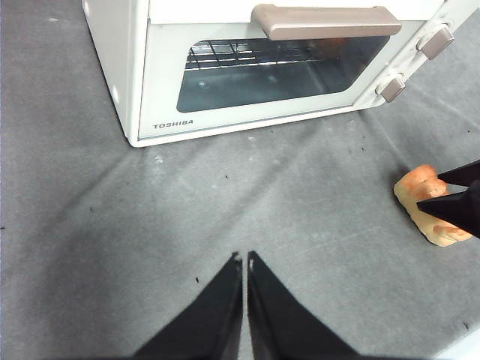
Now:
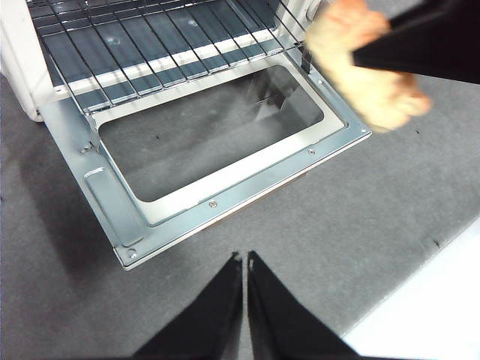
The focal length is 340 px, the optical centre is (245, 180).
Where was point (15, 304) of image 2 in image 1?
[88, 309]
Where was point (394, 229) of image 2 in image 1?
[428, 303]
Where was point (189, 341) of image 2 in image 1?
on the gripper
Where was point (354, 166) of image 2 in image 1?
[397, 236]
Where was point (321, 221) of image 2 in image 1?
[362, 283]
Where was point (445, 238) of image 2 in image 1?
[475, 322]
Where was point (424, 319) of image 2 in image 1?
out of view
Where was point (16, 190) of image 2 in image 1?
[104, 203]
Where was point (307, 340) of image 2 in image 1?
on the gripper
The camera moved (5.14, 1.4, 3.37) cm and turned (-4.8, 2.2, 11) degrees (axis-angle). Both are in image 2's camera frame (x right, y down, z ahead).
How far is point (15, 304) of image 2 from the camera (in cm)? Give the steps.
Same point in image 1: (88, 309)
Lens distortion: small
Without the rotation = (88, 309) rotated by (4.8, -2.2, -11) degrees = (102, 307)
Disparity in x = 102 - 15 = 87 px
Pixels from centre = 102 - 245 = -143 px
Depth = (focal length * move right - pixels from centre * move ahead) / disparity = (340 * 5.14 - (-143) * 3.37) / 87 = (1747.6 - (-481.91)) / 87 = 2229.51 / 87 = 25.6 cm
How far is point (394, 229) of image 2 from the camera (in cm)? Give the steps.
Same point in image 1: (428, 303)
Lens distortion: small
Without the rotation = (428, 303) rotated by (4.8, -2.2, -11) degrees = (424, 236)
Disparity in x = 424 - 394 = 30 px
Pixels from centre = 424 - 245 = 179 px
Depth = (focal length * move right - pixels from centre * move ahead) / disparity = (340 * 5.14 - 179 * 3.37) / 30 = (1747.6 - 603.23) / 30 = 1144.37 / 30 = 38.1 cm
